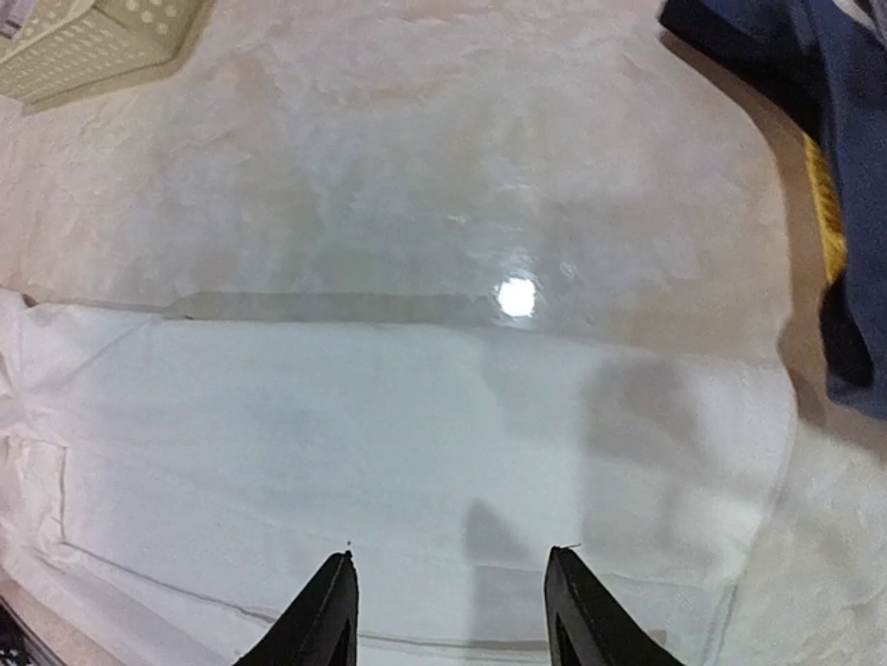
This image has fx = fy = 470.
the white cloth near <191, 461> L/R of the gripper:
Left
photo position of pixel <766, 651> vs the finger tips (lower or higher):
Lower
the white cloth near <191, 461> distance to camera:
220 millimeters
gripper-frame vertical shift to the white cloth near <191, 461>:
Down 68 millimeters
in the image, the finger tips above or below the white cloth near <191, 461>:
Below
